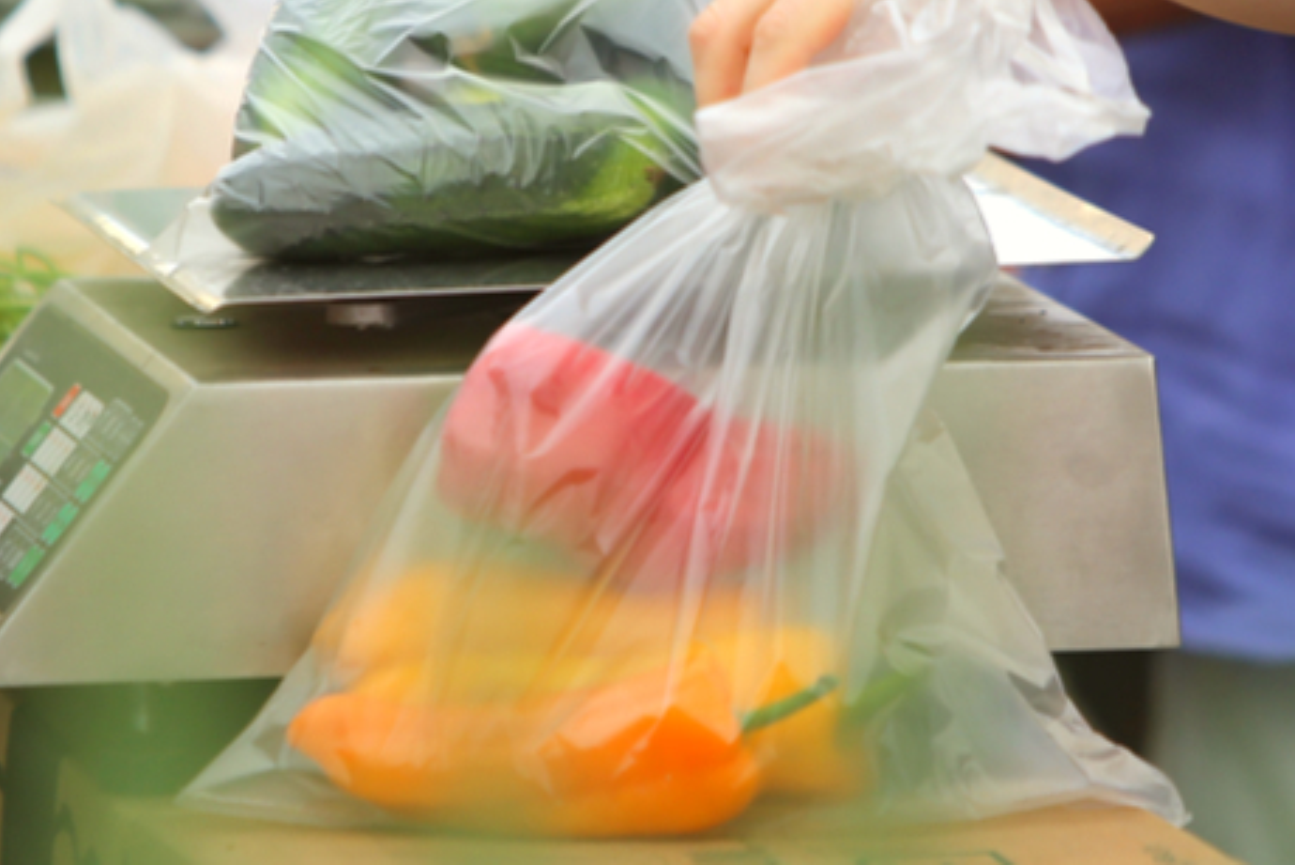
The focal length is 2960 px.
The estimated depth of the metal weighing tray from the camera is 77.9 centimetres.
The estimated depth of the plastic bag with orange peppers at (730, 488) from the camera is 72.1 centimetres.
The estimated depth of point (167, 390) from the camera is 76.1 centimetres.
